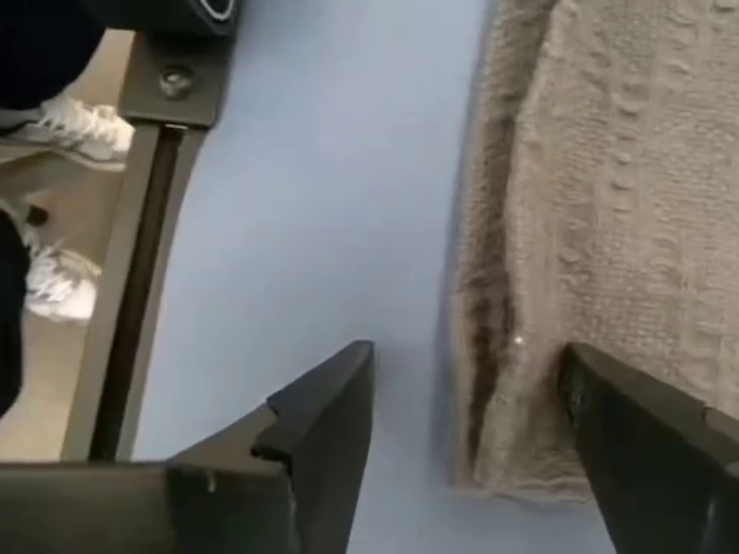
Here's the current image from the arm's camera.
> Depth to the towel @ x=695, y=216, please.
4.5 in
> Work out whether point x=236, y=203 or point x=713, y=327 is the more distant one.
Point x=236, y=203
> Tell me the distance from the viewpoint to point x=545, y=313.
4.5 in
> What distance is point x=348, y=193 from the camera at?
5.3 in
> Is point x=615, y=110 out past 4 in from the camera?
Yes
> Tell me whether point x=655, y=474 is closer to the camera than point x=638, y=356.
Yes
